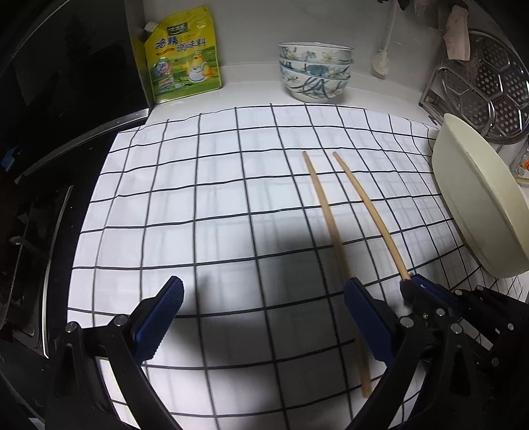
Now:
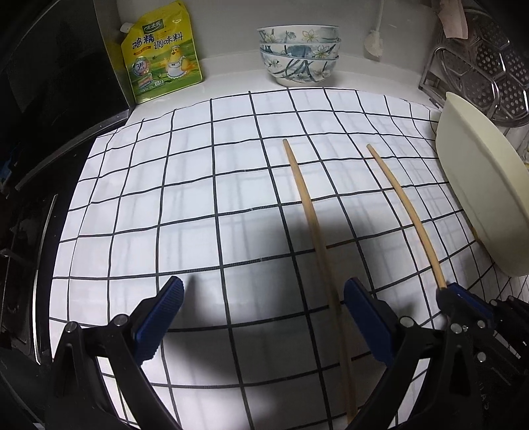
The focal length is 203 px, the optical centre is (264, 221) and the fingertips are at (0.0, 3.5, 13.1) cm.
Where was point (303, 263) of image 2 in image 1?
[324, 256]
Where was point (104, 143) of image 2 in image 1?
[128, 139]
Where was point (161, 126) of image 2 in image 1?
[188, 128]
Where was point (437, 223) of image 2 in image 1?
[430, 229]
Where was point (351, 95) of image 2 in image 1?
[360, 113]
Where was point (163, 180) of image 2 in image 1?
[195, 180]
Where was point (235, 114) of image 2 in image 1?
[259, 124]
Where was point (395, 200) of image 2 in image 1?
[396, 208]
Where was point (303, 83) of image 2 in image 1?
[317, 98]
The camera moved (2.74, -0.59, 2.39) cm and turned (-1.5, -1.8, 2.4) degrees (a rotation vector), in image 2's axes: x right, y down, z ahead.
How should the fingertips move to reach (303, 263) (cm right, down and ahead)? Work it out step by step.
In image 1: (324, 256)
Lens distortion: small
Without the rotation = (324, 256) rotated by (1.5, 1.8, -2.4) degrees = (332, 248)
Disparity in x = 332 − 303 = 29 px
Pixels from centre = 332 − 264 = 68 px
Depth = (focal length × move right − pixels from centre × move ahead) ÷ disparity = (203 × 2.74 − 68 × 2.39) ÷ 29 = (556.22 − 162.52) ÷ 29 = 393.7 ÷ 29 = 13.6 cm
Right of the camera = (x − centre x) × depth ÷ focal length = (303 − 264) × 13.6 ÷ 203 = 2.6 cm
Down from the camera = (y − centre y) × depth ÷ focal length = (263 − 221) × 13.6 ÷ 203 = 2.8 cm
From the fingertips = (right, down, depth) − fingertips = (2.6, 2.8, 13.6) − (0.0, 3.5, 13.1) = (2.6, -0.7, 0.5) cm
Between the fingers? maybe
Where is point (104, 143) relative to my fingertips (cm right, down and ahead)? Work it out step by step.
In image 1: (128, 139)
Lens distortion: too large to triangulate
Depth by eye ≈ 18.5 cm
Right of the camera ≈ -20.4 cm
Down from the camera ≈ -10.1 cm
From the fingertips = (right, down, depth) − fingertips = (-20.4, -10.1, 18.5) − (0.0, 3.5, 13.1) = (-20.4, -13.6, 5.4) cm
Between the fingers? no
